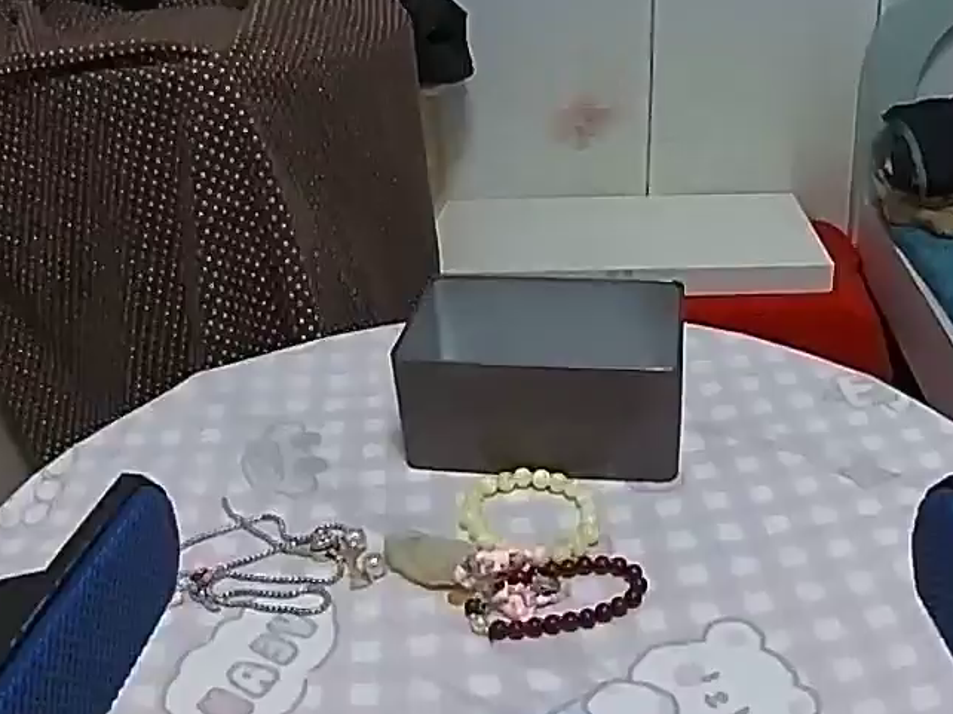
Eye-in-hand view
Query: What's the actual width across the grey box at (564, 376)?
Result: The width of the grey box at (564, 376) is 14.3 centimeters.
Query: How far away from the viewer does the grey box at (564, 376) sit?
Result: Relative to the camera, the grey box at (564, 376) sits at a depth of 43.6 centimeters.
